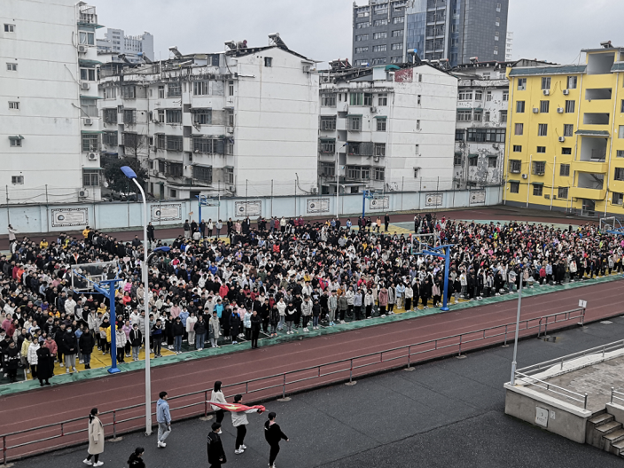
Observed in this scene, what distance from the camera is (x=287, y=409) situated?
1752 cm

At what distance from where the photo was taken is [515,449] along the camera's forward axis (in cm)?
1531

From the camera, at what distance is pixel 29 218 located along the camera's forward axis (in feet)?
137

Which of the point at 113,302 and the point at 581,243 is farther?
the point at 581,243

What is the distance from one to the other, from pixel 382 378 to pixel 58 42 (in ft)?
125

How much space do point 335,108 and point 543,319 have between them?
43498mm

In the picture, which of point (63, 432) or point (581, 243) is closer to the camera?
point (63, 432)

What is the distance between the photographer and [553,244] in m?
35.7

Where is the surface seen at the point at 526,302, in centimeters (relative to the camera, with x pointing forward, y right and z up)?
(2886, 950, -304)

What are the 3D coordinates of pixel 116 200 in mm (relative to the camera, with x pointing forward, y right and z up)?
(47443, -13445, 2288)

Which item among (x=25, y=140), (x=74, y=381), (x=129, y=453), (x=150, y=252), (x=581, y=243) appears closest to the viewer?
(x=129, y=453)

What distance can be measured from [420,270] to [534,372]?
966 centimetres

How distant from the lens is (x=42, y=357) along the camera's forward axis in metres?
18.4

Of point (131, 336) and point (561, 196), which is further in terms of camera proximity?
point (561, 196)

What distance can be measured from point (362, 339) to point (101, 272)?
9.80 metres

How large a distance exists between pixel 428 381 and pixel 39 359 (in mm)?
10815

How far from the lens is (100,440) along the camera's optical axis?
14.3 meters

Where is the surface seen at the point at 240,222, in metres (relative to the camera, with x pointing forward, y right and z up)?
(47.20, -4.93, 0.77)

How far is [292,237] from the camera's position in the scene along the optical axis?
3676 cm

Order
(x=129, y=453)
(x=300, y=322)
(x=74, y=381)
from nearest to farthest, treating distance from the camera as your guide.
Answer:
(x=129, y=453)
(x=74, y=381)
(x=300, y=322)

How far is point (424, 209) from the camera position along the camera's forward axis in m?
58.8

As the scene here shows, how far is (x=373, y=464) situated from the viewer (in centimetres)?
1461

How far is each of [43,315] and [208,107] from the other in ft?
121
